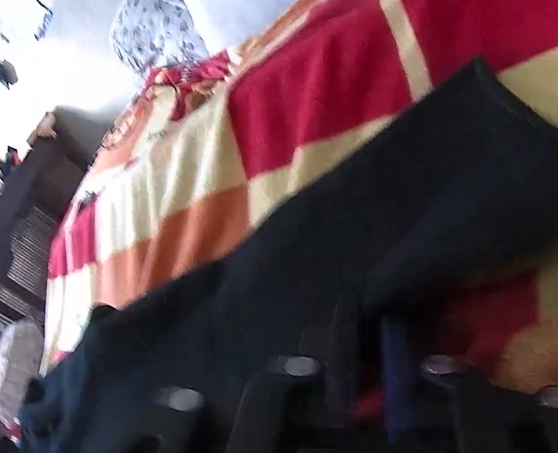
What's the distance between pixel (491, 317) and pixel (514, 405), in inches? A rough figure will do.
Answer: 2 inches
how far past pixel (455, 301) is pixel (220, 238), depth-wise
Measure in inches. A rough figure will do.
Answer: 5 inches
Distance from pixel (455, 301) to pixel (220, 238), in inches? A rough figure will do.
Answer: 6 inches
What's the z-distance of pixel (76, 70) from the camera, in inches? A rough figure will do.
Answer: 58 inches
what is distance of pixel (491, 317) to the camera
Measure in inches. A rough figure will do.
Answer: 4 inches
